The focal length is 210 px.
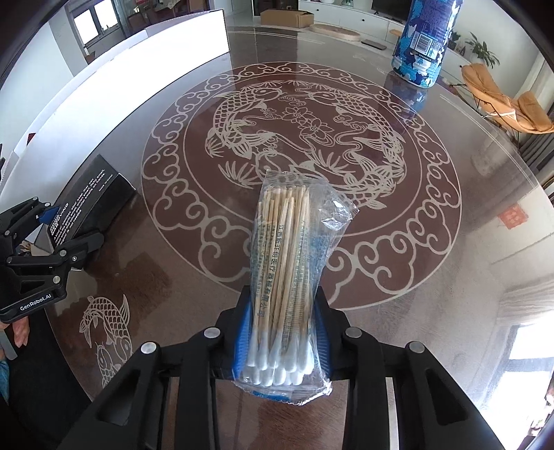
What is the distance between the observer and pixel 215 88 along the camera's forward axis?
229 millimetres

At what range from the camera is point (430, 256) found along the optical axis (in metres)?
0.144

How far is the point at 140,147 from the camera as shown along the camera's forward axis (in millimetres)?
194

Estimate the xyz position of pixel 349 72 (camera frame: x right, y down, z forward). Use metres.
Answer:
(0.106, -0.256, 0.245)

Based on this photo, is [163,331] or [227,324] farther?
[163,331]

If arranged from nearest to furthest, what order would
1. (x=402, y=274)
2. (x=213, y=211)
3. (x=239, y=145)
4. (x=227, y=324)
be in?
1. (x=227, y=324)
2. (x=402, y=274)
3. (x=213, y=211)
4. (x=239, y=145)

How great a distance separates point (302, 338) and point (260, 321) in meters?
0.022

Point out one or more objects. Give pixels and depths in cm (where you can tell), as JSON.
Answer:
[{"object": "cotton swab packet", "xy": [289, 263], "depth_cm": 11.1}, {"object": "glass table", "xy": [450, 277]}, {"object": "worktop", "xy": [433, 277], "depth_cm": 13.8}]

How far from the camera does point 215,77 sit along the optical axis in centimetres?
24.3

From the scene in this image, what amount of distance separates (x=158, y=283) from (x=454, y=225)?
0.263m

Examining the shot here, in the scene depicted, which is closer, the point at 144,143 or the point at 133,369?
the point at 133,369

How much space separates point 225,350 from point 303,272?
2.22 inches

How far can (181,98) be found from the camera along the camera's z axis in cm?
22.6

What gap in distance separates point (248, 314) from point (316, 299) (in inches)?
1.34

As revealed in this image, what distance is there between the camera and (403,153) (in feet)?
0.596

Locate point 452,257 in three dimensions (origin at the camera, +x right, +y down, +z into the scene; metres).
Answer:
(0.151, 0.017, 0.143)

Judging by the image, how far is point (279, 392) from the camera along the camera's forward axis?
82mm

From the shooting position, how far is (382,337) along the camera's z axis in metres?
0.125
